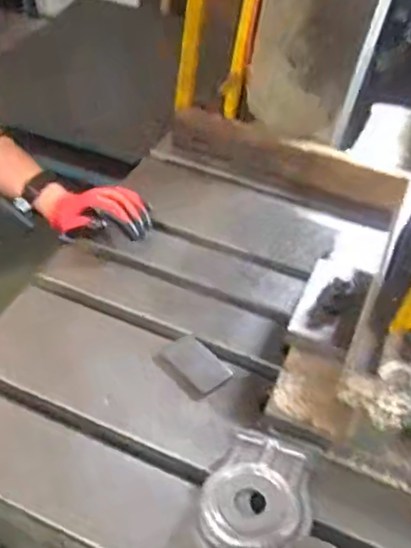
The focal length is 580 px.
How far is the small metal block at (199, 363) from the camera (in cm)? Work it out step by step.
Edges: (173, 341), (218, 390)
Real size ≈ 8.5 cm
Size in the image = √((218 − 173)² + (390 − 341)²) = 67 px
Depth = focal length × real size / size in the image = 580 × 8.5 / 67 = 73.6 cm
